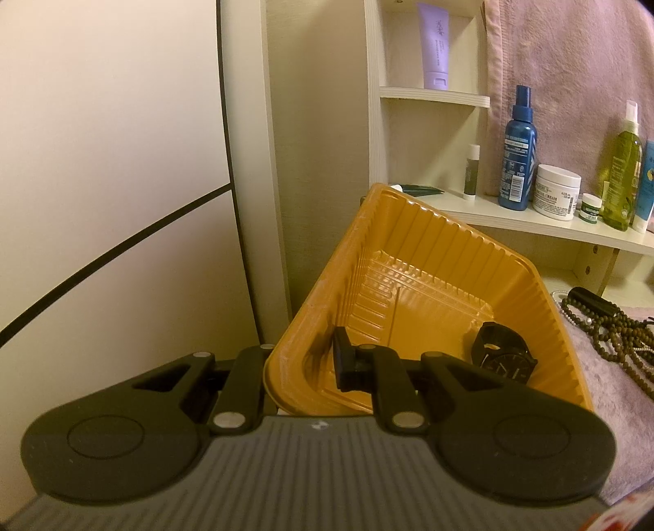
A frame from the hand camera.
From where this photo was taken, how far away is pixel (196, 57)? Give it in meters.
0.304
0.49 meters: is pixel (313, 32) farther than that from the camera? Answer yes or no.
No.
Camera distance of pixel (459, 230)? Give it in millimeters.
288
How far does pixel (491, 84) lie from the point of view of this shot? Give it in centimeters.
29.3
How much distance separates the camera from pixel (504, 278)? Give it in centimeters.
28.7
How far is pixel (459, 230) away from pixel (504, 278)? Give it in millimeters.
77
